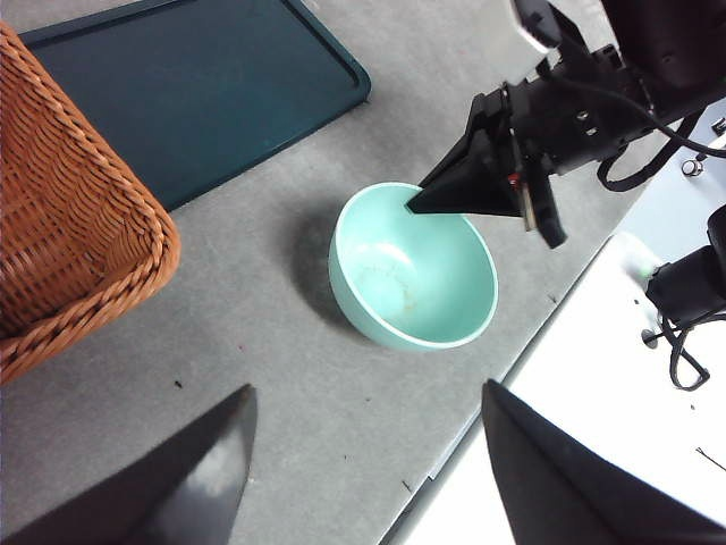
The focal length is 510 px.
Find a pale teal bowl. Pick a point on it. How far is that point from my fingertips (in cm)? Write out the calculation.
Where the fingertips would meet: pixel (375, 397), depth ≈ 12.3 cm
Pale teal bowl: pixel (412, 275), depth ≈ 39.9 cm
Ahead = object depth - fingertip depth = 39.9 - 12.3 = 27.6 cm
Right of the fingertips ≈ 3.0 cm
Down from the fingertips ≈ -2.8 cm
Straight-line distance = √(ahead² + right² + down²) = √(27.6² + 3.0² + (-2.8)²) = 27.9 cm
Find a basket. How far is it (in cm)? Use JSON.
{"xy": [89, 244], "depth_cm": 30.9}
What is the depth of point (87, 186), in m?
0.293
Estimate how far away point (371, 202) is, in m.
0.369
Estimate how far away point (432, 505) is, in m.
0.337
